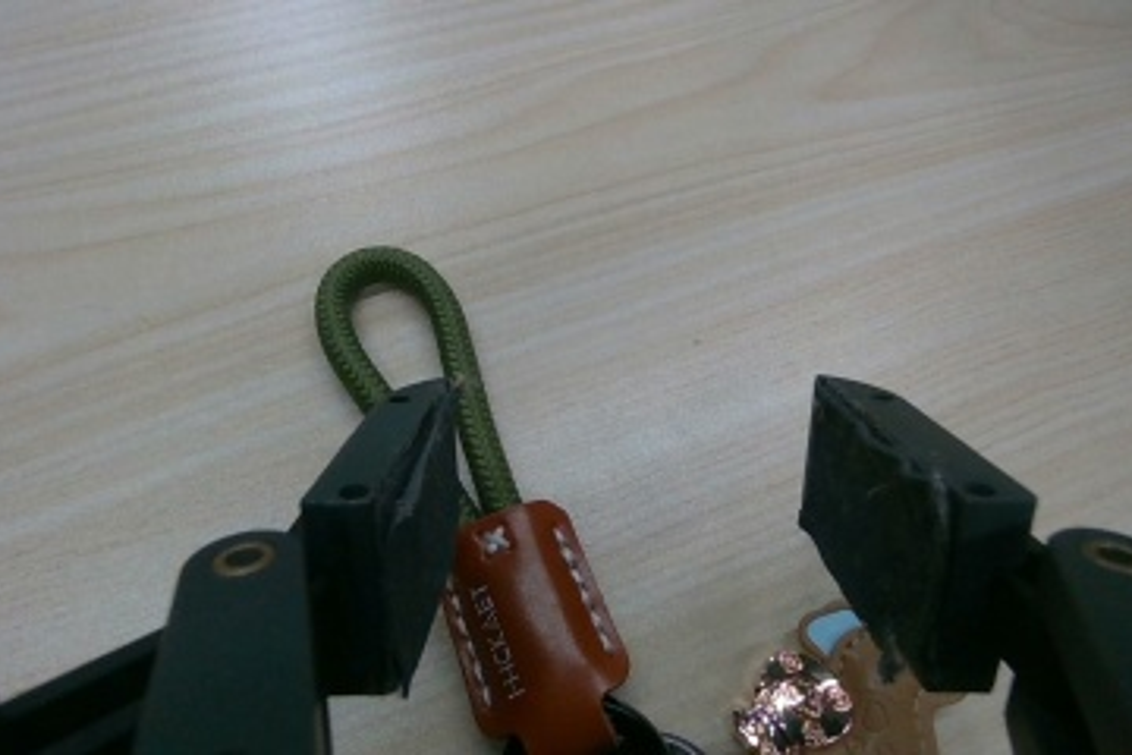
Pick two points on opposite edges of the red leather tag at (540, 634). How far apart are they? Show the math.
Real size ≈ 2.5 cm
Edges: (461, 658), (609, 615)
Size in the image = √((609 − 461)² + (658 − 615)²) = 154 px
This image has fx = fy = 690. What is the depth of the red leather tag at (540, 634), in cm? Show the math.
Depth = focal length × real size ÷ size in the image = 690 × 2.5 ÷ 154 = 11.2 cm
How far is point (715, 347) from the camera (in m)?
0.149
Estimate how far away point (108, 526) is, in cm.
12.2
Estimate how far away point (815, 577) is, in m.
0.128
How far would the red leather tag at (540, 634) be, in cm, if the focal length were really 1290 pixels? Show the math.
Depth = focal length × real size ÷ size in the image = 1290 × 2.5 ÷ 154 = 20.9 cm
